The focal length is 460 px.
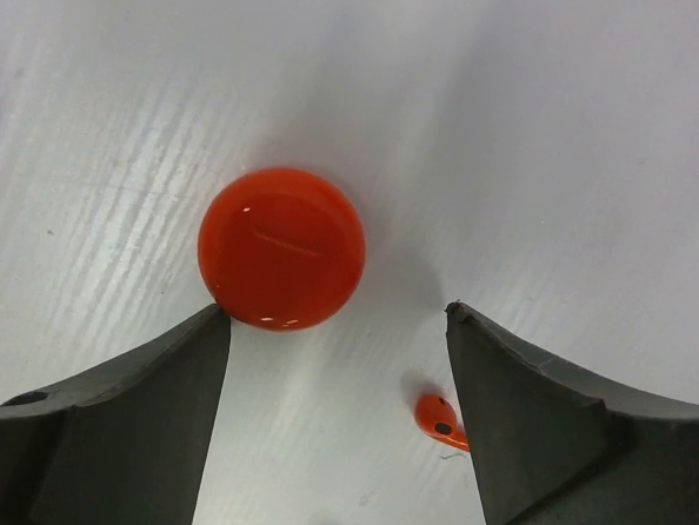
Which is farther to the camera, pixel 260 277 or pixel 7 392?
pixel 7 392

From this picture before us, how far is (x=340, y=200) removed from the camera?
0.132m

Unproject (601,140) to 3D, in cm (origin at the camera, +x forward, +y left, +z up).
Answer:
(14.7, -8.1, 3.9)

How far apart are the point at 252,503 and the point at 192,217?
0.361 ft

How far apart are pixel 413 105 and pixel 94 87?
9.3 centimetres

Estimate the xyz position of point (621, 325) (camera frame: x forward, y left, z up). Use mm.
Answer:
(166, -98, -23)

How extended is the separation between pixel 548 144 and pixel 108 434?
0.464 feet

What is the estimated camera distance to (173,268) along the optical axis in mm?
146

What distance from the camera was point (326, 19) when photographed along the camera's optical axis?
0.131 meters

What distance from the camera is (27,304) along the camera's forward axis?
0.476 feet

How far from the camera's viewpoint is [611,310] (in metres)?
0.164

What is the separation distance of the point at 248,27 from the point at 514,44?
7.9 centimetres

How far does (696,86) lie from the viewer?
0.145 m

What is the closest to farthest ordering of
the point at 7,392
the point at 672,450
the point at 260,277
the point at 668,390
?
the point at 672,450, the point at 260,277, the point at 7,392, the point at 668,390

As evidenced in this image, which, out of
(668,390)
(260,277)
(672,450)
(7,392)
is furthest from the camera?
(668,390)

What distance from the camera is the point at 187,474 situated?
108 mm

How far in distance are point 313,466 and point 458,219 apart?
0.342 feet

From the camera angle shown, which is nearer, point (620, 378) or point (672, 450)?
point (672, 450)

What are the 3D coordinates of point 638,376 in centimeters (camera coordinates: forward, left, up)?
(17.2, -10.8, -4.3)

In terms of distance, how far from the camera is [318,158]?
0.462 feet

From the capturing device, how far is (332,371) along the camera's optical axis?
0.527 feet

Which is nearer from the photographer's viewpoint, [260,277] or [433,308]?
[260,277]

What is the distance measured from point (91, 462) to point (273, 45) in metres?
0.114
